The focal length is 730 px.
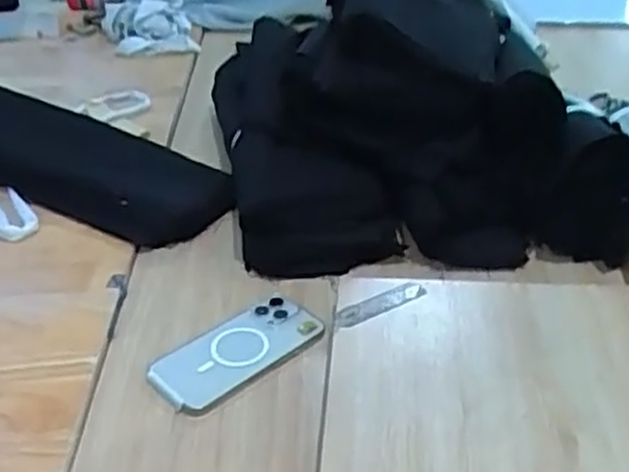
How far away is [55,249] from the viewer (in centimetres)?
85.1

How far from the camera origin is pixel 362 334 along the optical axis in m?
0.672

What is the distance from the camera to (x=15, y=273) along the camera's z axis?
2.713 feet

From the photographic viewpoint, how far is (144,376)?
0.684m

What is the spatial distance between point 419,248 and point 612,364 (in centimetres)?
30.1

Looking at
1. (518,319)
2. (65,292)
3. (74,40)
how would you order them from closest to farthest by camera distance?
(518,319), (65,292), (74,40)

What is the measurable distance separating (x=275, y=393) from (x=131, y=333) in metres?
0.165

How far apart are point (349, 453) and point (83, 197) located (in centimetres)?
50.7

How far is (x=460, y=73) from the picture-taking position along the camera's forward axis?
0.797 metres

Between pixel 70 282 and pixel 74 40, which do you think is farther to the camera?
pixel 74 40

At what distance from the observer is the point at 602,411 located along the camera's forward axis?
56.3cm

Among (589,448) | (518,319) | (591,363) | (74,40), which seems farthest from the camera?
(74,40)

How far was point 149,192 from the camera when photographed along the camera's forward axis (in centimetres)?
89.9

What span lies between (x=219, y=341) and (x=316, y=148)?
0.261m

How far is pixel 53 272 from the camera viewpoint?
0.821m

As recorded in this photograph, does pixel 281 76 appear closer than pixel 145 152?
Yes

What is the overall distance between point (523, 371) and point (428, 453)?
0.125 m

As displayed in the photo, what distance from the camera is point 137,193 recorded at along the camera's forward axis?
892mm

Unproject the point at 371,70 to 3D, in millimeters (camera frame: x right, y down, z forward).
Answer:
(66, -191, 847)

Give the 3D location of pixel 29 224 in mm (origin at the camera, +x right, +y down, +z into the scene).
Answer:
(-318, -12, 861)

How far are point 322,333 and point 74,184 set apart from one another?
394mm

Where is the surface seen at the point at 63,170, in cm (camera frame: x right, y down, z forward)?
(-31.2, -8.1, 95.4)

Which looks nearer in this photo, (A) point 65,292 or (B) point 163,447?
(B) point 163,447
